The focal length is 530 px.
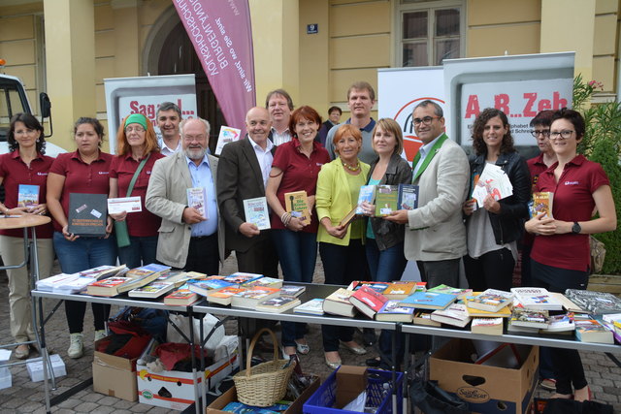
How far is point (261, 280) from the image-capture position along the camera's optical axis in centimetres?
332

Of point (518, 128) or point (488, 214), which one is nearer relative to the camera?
point (488, 214)

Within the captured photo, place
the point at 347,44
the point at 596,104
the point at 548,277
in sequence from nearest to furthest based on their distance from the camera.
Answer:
1. the point at 548,277
2. the point at 596,104
3. the point at 347,44

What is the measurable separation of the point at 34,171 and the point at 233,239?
168cm

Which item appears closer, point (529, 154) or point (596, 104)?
point (529, 154)

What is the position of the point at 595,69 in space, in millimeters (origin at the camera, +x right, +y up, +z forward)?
(4196, 2030, 7805)

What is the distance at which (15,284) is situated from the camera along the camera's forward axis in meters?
4.16

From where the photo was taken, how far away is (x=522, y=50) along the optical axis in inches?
326

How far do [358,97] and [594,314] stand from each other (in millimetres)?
2380

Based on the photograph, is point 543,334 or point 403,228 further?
point 403,228

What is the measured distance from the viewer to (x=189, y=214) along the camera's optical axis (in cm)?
373

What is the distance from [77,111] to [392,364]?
8.38 metres

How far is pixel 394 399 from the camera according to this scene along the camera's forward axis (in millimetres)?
2725

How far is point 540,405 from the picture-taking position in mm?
2928

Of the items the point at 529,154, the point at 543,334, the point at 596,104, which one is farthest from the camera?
the point at 596,104

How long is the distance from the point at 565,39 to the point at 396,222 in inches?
209

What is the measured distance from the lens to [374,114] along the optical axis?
29.3ft

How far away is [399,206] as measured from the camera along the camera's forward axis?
3408 millimetres

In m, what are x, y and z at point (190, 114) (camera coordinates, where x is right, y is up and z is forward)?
(-1.41, 1.08, 6.21)

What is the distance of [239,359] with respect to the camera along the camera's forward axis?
3.64 metres

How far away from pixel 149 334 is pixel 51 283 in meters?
0.87

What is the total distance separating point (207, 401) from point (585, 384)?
2.32 m

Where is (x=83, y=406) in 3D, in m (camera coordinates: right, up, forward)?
(-1.51, -1.33, 3.52)
